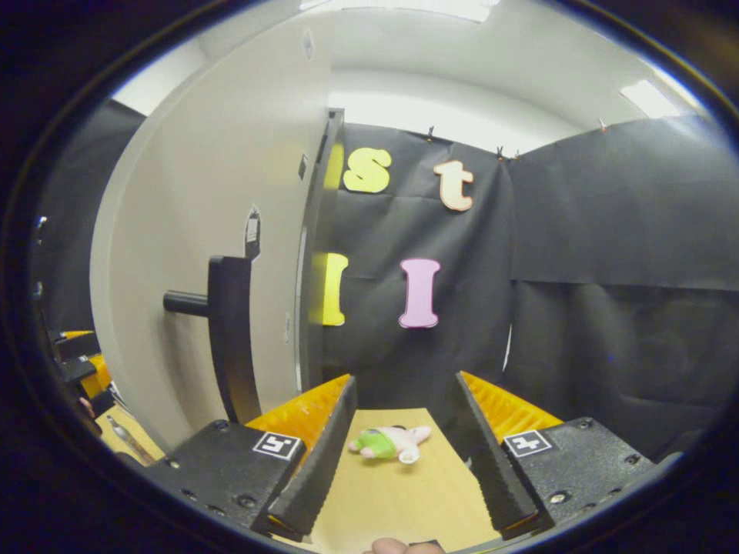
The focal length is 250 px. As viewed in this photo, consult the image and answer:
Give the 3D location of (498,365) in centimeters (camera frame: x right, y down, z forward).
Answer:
(62.2, 49.7, 103.7)

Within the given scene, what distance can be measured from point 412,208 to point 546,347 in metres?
0.91

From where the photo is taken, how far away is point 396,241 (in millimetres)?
973

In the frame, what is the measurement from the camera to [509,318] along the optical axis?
1036 mm

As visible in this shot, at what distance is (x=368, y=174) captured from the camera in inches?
37.79

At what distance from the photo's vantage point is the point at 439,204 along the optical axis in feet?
3.32

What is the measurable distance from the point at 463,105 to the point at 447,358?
1.58 meters

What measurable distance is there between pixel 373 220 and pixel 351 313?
0.42 metres

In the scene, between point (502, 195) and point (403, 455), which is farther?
point (502, 195)

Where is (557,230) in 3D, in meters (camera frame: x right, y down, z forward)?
(0.804, -0.239, 0.840)

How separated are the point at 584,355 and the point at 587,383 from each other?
141 mm

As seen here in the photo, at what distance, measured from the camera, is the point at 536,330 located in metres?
0.92

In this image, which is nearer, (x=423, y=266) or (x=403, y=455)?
(x=403, y=455)

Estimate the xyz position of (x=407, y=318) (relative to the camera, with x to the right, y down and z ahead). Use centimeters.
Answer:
(14.9, 18.8, 96.6)

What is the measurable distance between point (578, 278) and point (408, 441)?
3.025 ft

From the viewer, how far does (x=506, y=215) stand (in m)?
1.05

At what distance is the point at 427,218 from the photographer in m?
1.00

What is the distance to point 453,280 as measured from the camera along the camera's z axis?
1007 mm

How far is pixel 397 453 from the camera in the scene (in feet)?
1.66

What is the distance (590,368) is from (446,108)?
65.64 inches
